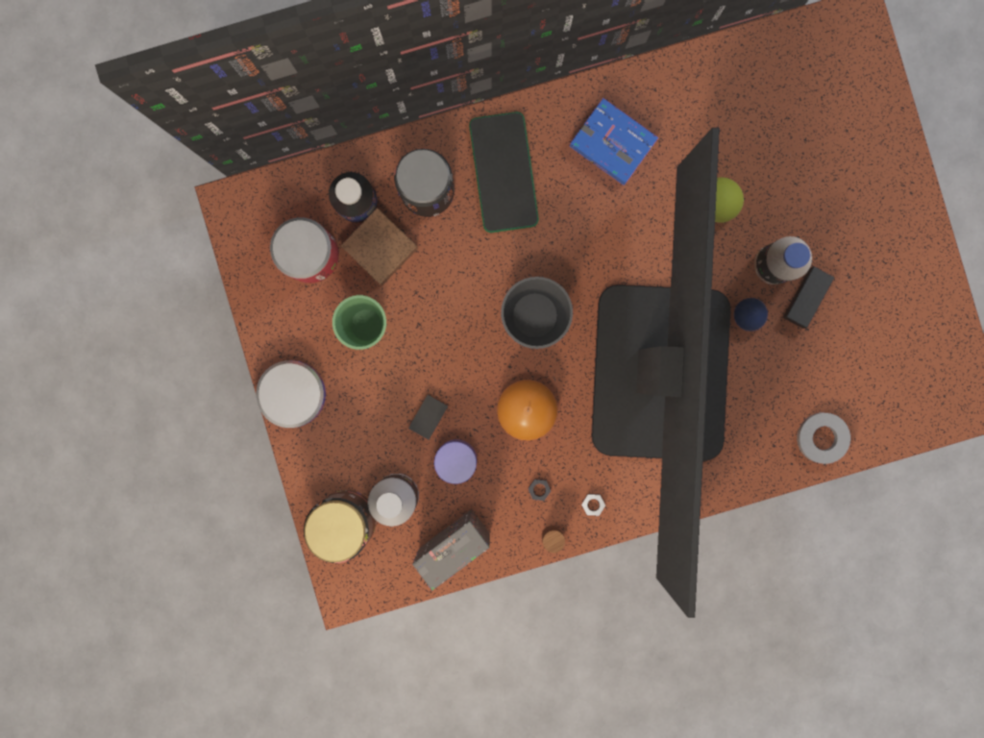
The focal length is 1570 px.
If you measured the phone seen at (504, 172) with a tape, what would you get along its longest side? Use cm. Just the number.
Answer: 15
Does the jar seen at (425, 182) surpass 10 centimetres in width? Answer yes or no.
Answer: No
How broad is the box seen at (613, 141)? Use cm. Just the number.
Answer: 8
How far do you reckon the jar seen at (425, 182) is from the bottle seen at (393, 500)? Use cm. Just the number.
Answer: 38
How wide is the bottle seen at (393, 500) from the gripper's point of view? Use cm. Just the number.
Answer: 7
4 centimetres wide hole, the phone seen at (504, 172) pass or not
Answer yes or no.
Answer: No
